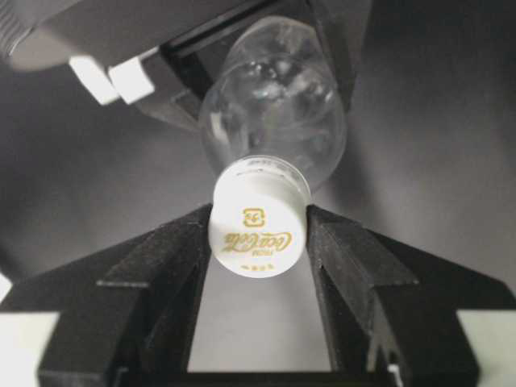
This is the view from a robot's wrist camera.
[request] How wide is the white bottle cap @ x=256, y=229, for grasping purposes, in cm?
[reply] 2.7cm
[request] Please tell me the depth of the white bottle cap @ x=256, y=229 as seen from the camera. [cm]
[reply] 14.9cm
